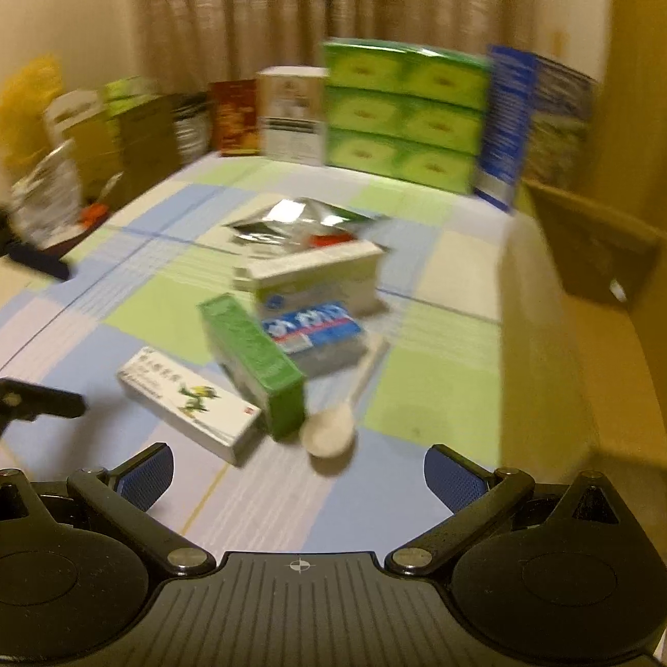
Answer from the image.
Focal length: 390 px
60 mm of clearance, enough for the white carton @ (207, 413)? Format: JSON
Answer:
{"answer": true}
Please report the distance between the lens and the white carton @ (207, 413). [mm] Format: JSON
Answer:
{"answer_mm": 270}
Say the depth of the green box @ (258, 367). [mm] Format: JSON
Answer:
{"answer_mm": 260}
